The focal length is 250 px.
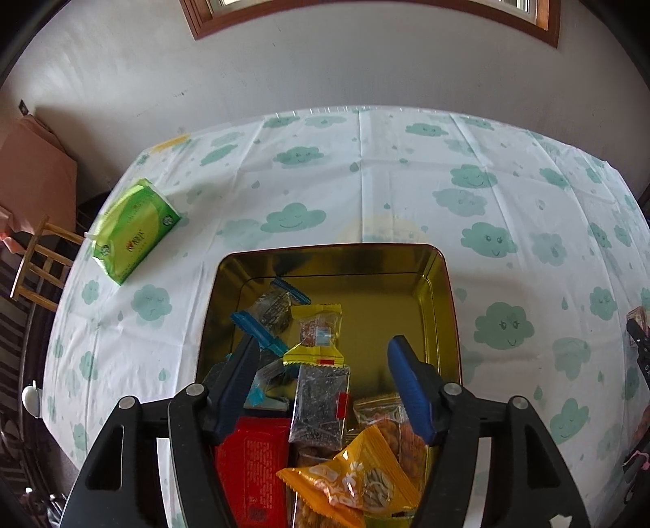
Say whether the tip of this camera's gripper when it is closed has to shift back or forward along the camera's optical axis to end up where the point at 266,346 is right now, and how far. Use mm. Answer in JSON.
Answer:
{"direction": "forward", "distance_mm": 54}

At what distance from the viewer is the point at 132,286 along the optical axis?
0.263 metres

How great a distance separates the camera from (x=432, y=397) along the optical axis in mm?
71

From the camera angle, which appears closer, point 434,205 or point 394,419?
point 394,419

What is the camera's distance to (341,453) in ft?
0.438

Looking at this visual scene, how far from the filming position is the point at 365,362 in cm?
18.9

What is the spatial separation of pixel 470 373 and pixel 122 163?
2.059 metres

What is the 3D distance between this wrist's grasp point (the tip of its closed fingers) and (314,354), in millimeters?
44

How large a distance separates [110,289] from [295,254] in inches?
12.17

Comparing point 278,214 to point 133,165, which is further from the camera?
point 133,165

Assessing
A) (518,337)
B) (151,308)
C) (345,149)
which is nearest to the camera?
(518,337)

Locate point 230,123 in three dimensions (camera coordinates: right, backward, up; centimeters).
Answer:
(-19.3, -42.3, 31.6)

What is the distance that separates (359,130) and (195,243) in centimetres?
28.4

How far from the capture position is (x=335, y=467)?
123 millimetres

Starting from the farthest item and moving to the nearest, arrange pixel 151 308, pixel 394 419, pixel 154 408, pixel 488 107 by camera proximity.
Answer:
pixel 488 107 > pixel 151 308 > pixel 394 419 > pixel 154 408

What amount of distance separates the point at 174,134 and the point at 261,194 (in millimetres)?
1289

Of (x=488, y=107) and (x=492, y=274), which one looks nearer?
(x=492, y=274)

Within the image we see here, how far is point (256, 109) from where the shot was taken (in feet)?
3.148

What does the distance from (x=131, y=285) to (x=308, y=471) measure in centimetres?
30.7

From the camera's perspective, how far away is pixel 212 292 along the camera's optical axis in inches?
7.07

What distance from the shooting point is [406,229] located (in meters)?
0.240

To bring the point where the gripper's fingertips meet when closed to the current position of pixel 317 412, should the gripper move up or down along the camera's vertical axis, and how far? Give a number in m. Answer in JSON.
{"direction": "down", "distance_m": 0.056}

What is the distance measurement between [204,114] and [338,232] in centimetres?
122.7

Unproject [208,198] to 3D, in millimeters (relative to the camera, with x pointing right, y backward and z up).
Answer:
(-159, -310, 107)

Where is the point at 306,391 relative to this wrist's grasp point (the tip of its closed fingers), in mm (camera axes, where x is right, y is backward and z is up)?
(-11, -26, -43)

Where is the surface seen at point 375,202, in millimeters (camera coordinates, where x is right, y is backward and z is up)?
(56, -261, 79)

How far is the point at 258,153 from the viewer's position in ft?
1.113
